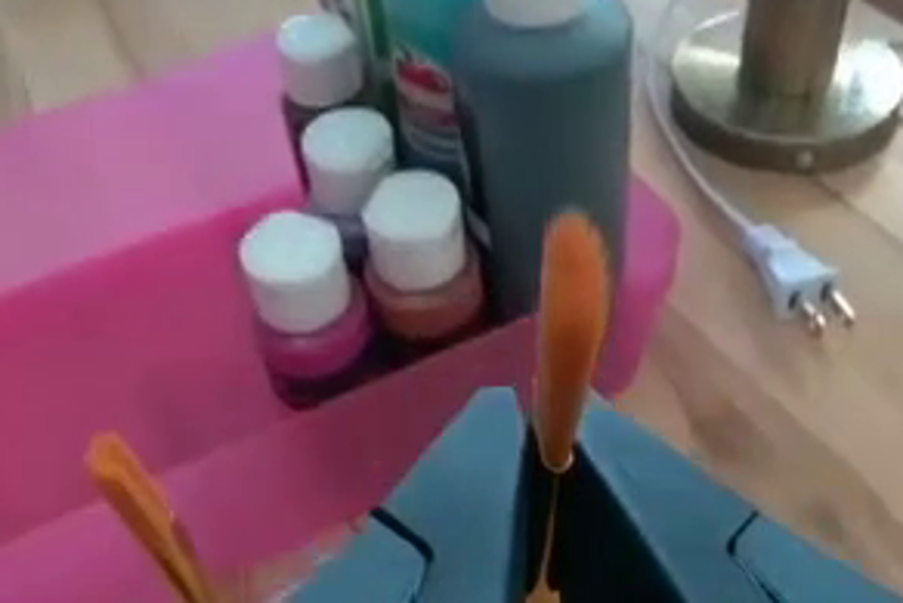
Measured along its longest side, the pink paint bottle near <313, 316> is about 5.5 centimetres.
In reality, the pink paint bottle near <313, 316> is 2.8 centimetres wide.
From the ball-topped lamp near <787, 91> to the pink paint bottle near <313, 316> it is 24.7 centimetres.
